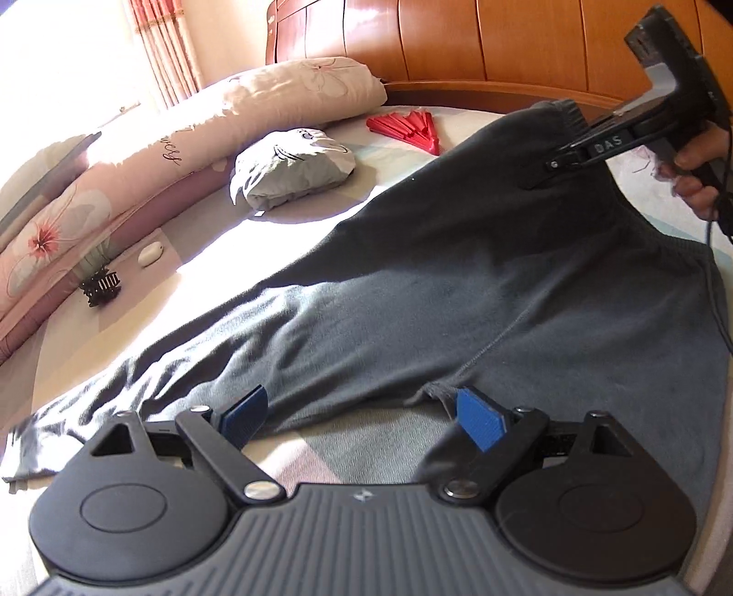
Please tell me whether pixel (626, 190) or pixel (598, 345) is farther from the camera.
pixel (626, 190)
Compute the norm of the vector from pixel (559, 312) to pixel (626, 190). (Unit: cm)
26.5 cm
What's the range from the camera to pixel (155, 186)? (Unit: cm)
56.5 cm
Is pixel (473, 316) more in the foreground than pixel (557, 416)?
no
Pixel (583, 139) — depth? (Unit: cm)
17.8 cm
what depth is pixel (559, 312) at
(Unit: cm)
23.4 cm
